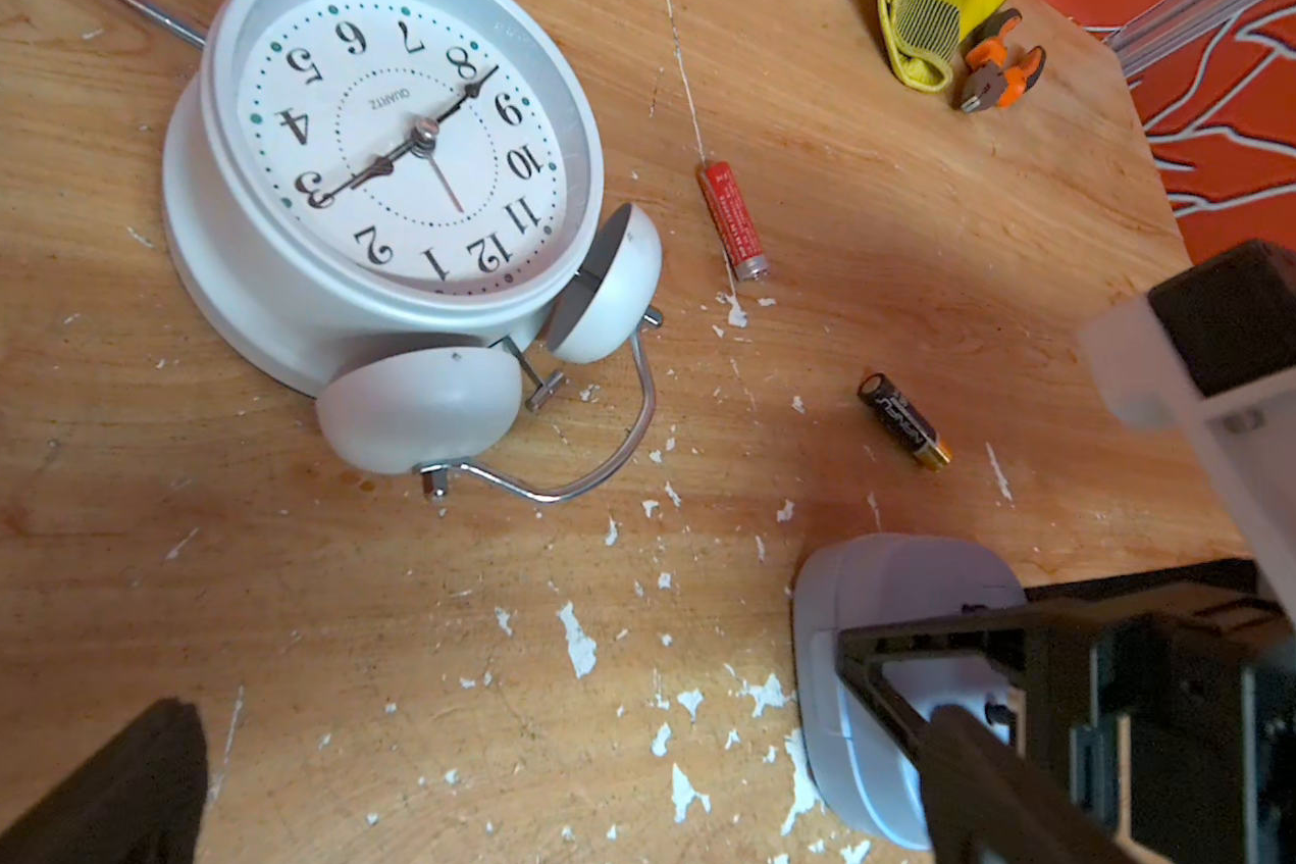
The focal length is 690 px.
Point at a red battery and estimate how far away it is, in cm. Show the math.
Location: (720, 186)
Endpoints: (712, 163), (755, 279)
Apparent size = √((755 - 712)² + (279 - 163)²) = 124 px
Actual size ≈ 4.9 cm
Distance = focal length · actual size / apparent size = 690 · 4.9 / 124 = 27.3 cm
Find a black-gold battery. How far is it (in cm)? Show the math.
Location: (903, 419)
Endpoints: (867, 379), (943, 467)
Apparent size = √((943 - 867)² + (467 - 379)²) = 116 px
Actual size ≈ 5.2 cm
Distance = focal length · actual size / apparent size = 690 · 5.2 / 116 = 30.9 cm
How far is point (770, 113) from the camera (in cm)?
34.2
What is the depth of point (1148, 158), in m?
0.62
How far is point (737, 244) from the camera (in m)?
0.28
